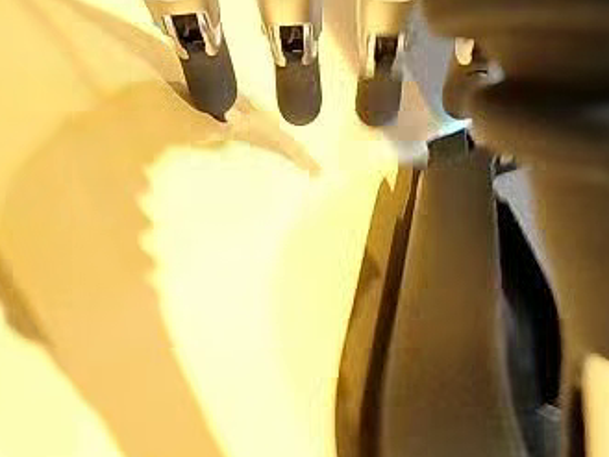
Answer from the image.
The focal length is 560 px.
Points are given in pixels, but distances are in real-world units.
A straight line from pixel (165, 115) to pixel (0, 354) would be 64 mm long.
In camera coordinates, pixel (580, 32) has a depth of 49 mm.
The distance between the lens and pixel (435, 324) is 195 mm.
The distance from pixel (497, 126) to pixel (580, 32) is 16 mm.
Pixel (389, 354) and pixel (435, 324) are 20 mm apart.
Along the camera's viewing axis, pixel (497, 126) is 64 mm out.
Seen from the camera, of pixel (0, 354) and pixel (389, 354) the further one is pixel (389, 354).
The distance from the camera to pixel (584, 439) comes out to 61 mm.
